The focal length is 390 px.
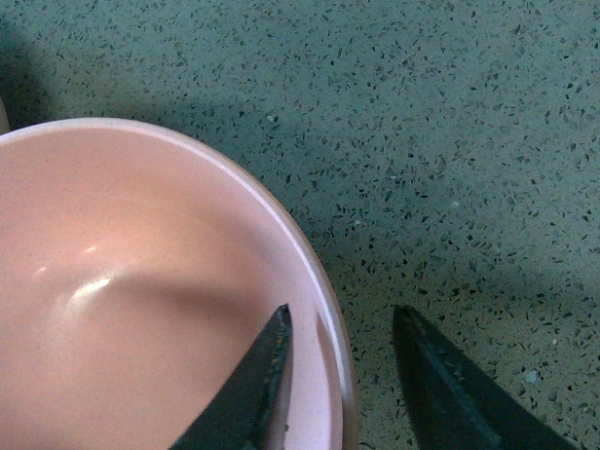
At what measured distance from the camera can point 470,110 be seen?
0.455ft

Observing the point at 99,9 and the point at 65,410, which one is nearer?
the point at 65,410

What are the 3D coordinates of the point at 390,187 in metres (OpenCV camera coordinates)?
(0.032, -0.013, 0.137)

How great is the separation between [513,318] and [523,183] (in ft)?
0.148

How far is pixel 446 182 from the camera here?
0.442 feet

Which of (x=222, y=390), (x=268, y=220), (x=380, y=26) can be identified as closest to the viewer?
(x=222, y=390)

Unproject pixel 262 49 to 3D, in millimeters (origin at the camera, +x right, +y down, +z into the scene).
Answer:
(-15, -71, 156)

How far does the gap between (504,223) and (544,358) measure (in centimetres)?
4.4

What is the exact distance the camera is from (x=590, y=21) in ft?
0.458

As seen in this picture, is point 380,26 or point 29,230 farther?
point 380,26

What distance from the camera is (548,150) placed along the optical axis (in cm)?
13.2

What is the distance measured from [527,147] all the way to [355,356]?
0.303 feet

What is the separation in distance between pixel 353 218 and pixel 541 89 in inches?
3.19

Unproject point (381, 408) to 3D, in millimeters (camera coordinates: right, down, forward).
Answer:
(26, 59, 123)

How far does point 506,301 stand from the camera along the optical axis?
124 mm

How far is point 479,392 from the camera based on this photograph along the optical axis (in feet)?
0.222

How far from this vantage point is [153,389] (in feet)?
0.430

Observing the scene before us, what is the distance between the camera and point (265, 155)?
14.6 cm

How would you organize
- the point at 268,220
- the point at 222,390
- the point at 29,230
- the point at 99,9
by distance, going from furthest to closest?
the point at 99,9, the point at 29,230, the point at 268,220, the point at 222,390

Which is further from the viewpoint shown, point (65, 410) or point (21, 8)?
point (21, 8)

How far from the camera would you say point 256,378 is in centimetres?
7.1

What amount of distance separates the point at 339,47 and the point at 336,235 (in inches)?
2.94
